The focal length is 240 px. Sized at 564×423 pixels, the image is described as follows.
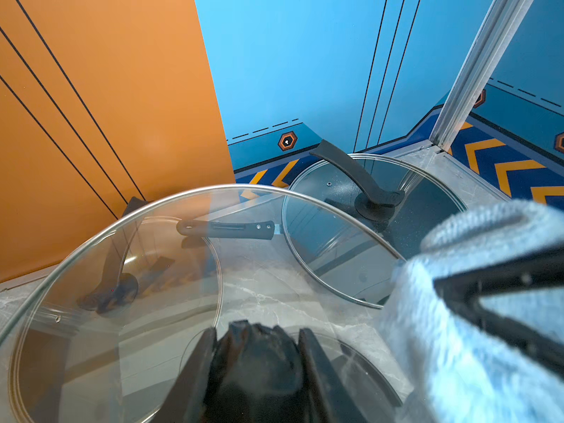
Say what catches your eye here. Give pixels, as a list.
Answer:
- pot lid [133,210]

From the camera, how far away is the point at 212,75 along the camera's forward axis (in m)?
0.38

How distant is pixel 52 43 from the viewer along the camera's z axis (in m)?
0.28

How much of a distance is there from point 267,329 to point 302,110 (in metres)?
0.49

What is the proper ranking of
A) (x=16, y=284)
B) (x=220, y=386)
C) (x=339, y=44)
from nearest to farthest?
(x=220, y=386) → (x=339, y=44) → (x=16, y=284)

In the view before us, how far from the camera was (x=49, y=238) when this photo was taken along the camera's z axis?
0.46 meters

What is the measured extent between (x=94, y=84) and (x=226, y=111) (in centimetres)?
20.5

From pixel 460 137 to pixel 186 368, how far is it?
834mm

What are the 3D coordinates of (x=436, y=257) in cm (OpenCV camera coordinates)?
(7.1, 2.0, 11.8)

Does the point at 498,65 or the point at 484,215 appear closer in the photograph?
the point at 484,215

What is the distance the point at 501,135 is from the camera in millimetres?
602

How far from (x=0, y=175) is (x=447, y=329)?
0.59 metres

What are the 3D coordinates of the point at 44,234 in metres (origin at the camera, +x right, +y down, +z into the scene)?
(-0.494, 0.045, 0.445)

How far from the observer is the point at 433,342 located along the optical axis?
4.14 inches

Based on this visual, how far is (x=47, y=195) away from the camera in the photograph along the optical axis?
1.300ft

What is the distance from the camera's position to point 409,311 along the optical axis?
11.3cm

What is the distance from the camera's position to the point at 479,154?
658 millimetres

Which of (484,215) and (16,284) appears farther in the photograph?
(16,284)
